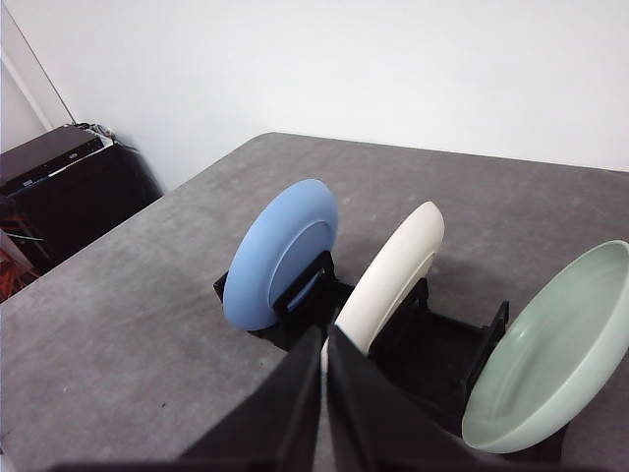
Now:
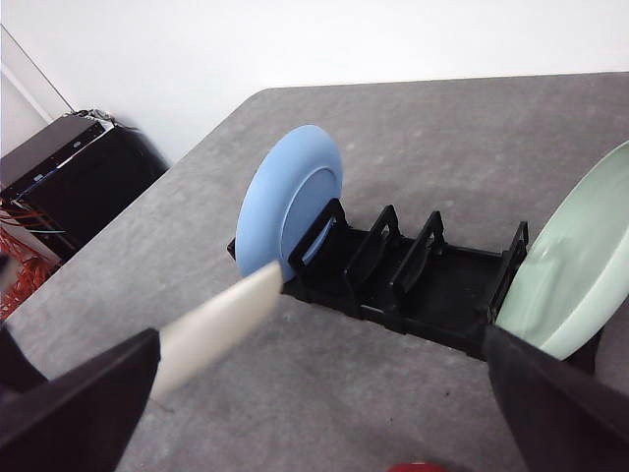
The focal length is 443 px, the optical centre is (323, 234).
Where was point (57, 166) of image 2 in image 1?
[49, 174]
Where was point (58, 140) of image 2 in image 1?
[55, 149]
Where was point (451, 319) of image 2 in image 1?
[427, 387]
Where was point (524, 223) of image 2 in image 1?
[506, 303]
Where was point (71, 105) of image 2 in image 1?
[73, 116]
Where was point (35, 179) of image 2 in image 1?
[25, 184]
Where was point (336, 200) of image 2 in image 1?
[328, 252]
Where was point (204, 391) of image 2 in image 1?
[168, 430]
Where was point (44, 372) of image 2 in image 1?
[4, 385]
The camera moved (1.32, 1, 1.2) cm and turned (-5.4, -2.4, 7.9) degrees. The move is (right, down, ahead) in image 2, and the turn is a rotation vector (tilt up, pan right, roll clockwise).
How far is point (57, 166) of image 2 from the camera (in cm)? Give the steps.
Match in image 1: (49, 174)
Lens distortion: small
Without the rotation = (49, 174) rotated by (5.4, 2.4, -7.9) degrees = (62, 170)
Shift in x = 62 − 57 = 5 px, too small to triangulate
Depth by eye ≈ 159.1 cm
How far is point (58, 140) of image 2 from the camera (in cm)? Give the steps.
Match in image 1: (55, 149)
Lens distortion: small
Without the rotation = (55, 149) rotated by (5.4, 2.4, -7.9) degrees = (63, 144)
Shift in x = 63 − 58 = 5 px, too small to triangulate
Depth by eye ≈ 169.0 cm
